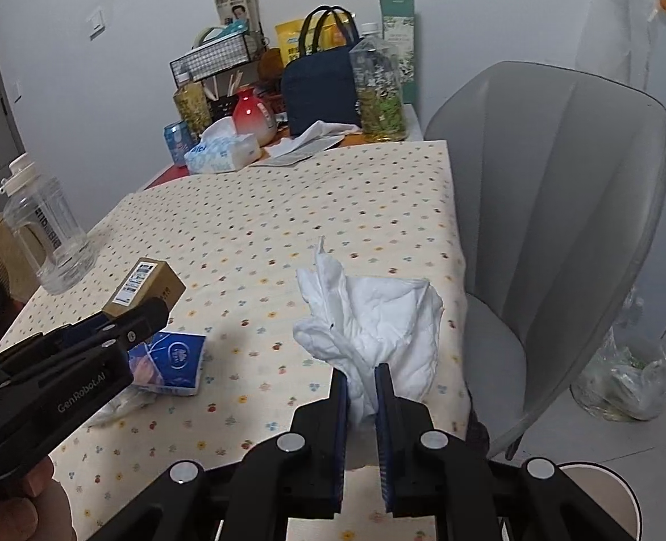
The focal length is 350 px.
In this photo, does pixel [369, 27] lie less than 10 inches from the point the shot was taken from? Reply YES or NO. NO.
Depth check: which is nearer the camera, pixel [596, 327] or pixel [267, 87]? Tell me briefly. Pixel [596, 327].
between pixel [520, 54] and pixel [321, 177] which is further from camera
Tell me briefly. Farther: pixel [520, 54]
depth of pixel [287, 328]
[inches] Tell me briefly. Approximately 11.3 inches.
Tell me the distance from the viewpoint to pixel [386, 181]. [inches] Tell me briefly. Roughly 18.5 inches.
